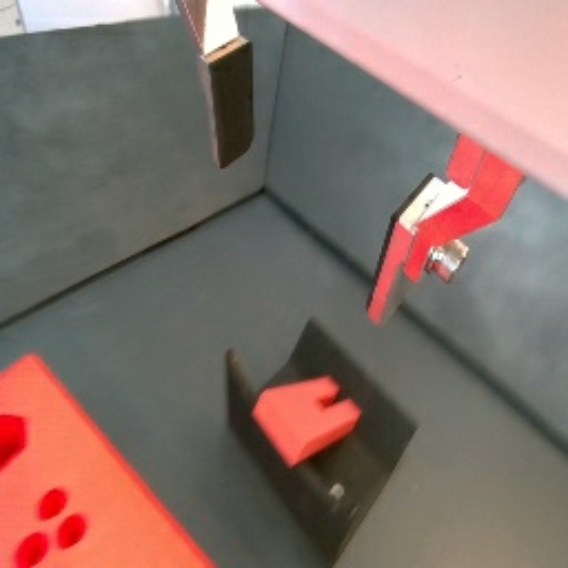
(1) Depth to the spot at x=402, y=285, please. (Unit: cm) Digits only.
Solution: 12.2
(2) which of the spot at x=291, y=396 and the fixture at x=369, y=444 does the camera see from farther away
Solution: fixture at x=369, y=444
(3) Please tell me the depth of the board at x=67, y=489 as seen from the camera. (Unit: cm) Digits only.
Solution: 21.8
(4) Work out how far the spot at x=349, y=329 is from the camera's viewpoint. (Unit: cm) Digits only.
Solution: 38.6
